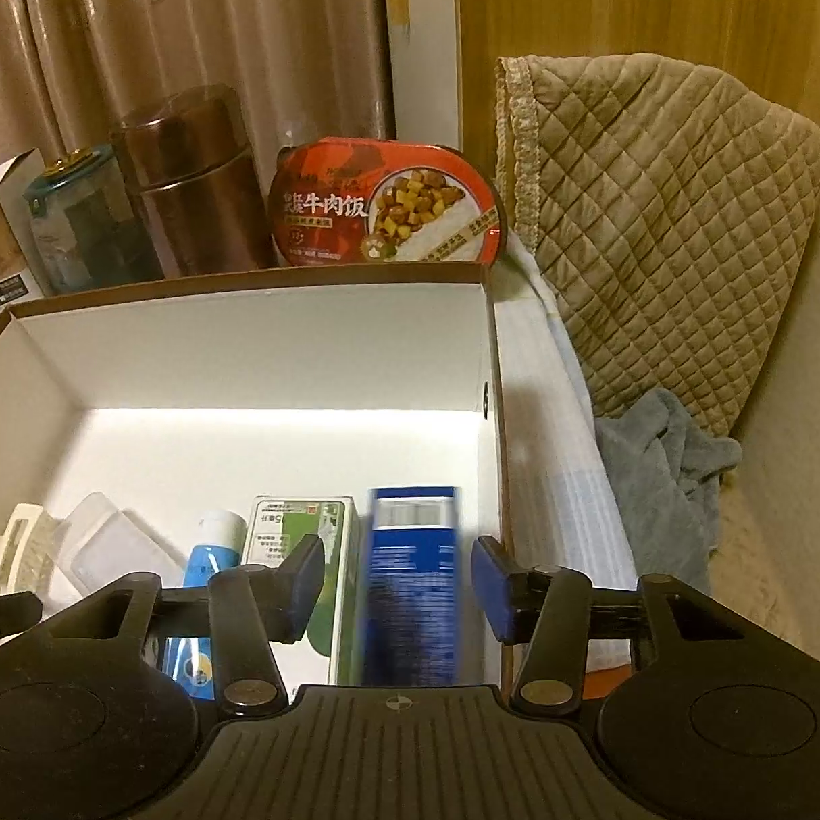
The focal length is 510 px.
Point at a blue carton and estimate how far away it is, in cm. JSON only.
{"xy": [413, 581], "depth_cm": 19.7}
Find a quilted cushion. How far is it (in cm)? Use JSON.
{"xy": [670, 229], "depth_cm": 44.8}
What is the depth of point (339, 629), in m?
0.220
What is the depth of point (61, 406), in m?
0.349
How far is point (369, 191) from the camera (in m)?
0.369
